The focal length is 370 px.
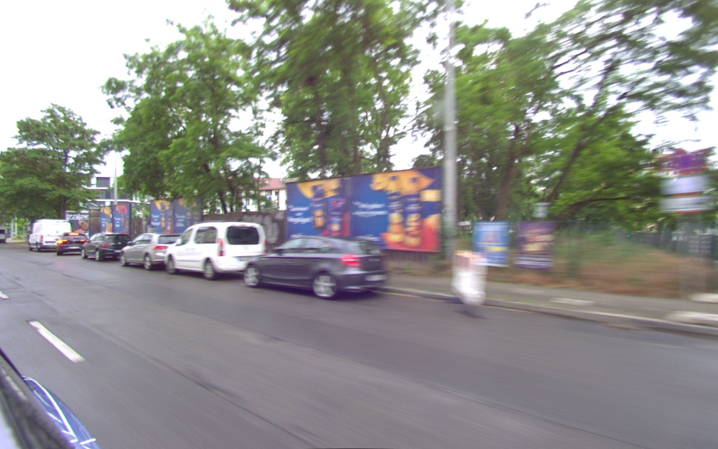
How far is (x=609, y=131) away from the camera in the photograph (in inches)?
629

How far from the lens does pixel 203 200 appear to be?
20228 millimetres

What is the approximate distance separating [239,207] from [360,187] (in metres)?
12.7

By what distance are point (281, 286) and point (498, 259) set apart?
576 centimetres

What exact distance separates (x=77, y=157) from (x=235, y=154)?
40.6 m

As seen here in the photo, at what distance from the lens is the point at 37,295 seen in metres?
10.3

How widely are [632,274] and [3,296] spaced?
16.1m

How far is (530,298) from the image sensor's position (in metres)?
9.15

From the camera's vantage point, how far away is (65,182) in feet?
136

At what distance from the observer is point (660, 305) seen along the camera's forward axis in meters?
7.39

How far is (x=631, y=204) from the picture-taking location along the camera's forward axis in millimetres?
18565

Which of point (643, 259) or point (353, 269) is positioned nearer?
point (353, 269)

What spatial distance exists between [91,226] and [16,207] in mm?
25312

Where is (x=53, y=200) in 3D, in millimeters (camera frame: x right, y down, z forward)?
(-33944, -2517, 42264)

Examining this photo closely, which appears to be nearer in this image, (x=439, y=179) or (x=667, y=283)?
(x=667, y=283)

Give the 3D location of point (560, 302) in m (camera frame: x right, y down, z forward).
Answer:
(4.34, 1.61, 7.84)

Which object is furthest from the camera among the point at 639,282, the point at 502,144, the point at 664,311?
the point at 502,144

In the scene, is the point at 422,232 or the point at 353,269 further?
the point at 422,232

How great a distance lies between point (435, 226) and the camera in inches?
444

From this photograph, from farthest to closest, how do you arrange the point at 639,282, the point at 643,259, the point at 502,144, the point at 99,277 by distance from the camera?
the point at 502,144
the point at 99,277
the point at 643,259
the point at 639,282

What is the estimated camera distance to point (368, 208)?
13017 millimetres

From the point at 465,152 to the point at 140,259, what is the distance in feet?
55.6

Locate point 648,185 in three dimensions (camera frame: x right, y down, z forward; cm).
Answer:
(1167, -144, 1477)
